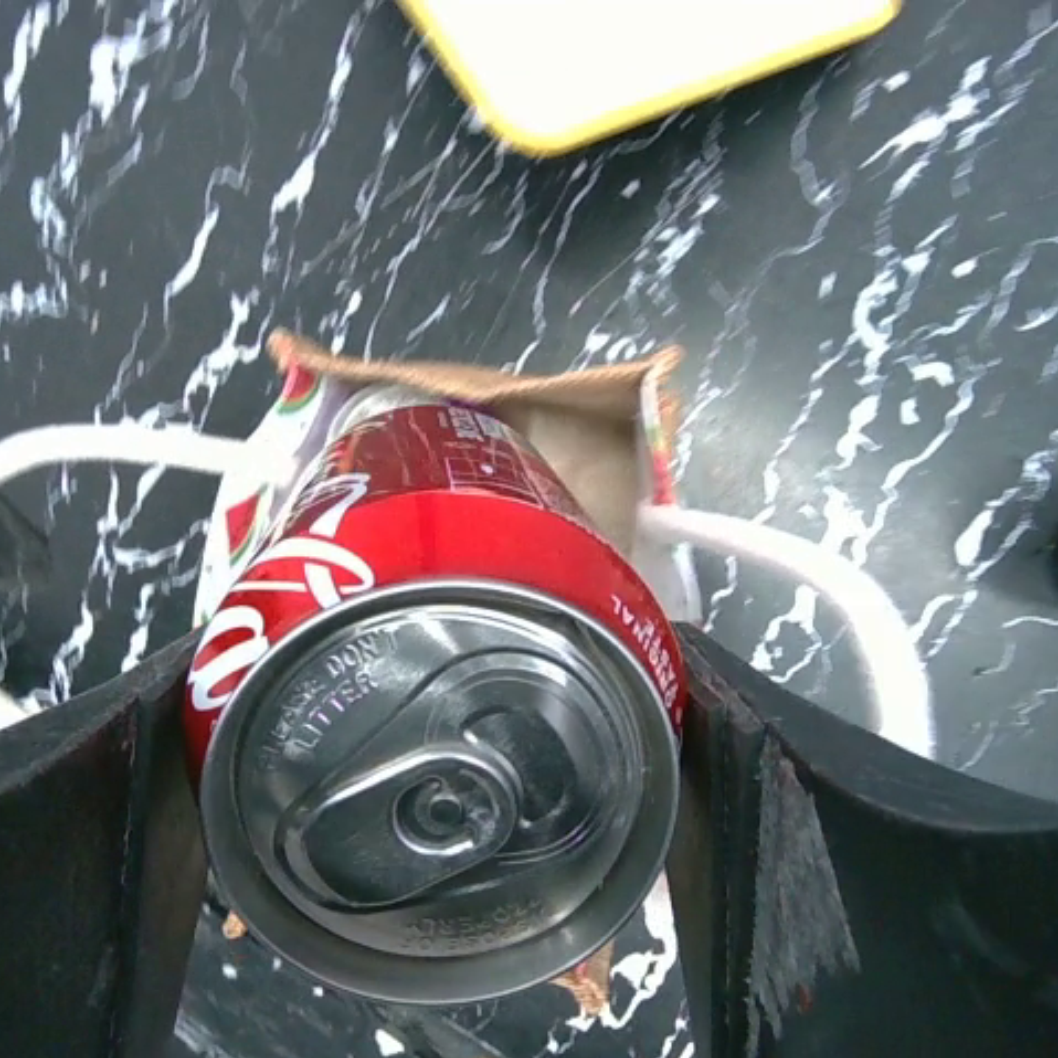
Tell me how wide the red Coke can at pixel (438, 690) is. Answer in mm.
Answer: 65 mm
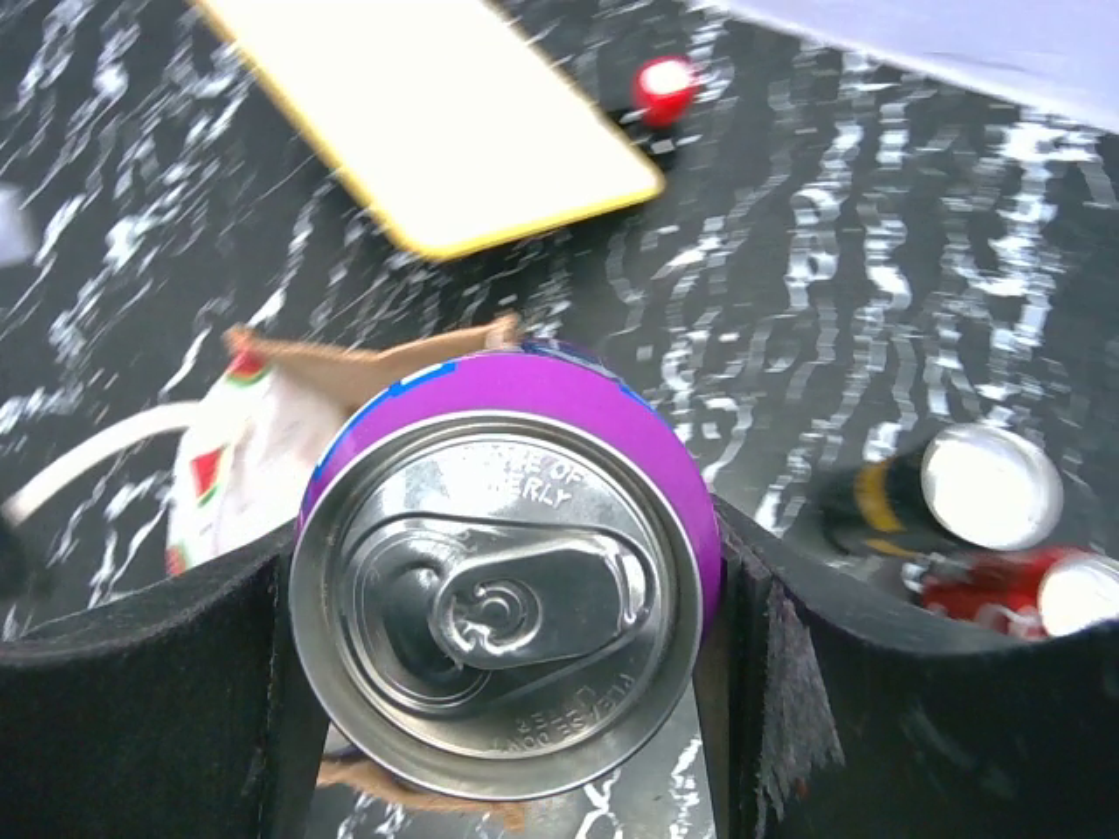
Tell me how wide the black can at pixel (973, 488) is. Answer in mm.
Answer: 56 mm
